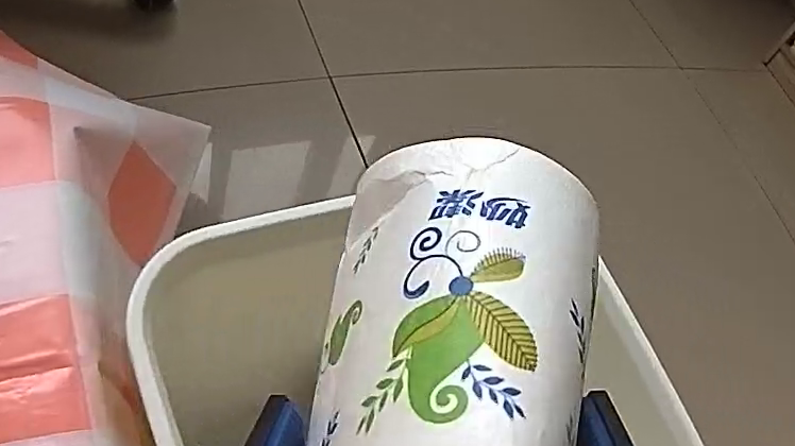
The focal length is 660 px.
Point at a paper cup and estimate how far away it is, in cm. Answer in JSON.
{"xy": [453, 355], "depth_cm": 10.4}
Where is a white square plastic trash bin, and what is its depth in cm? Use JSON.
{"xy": [229, 307], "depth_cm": 28.8}
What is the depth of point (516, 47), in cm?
83.7
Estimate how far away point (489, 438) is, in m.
0.098
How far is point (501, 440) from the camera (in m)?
0.098
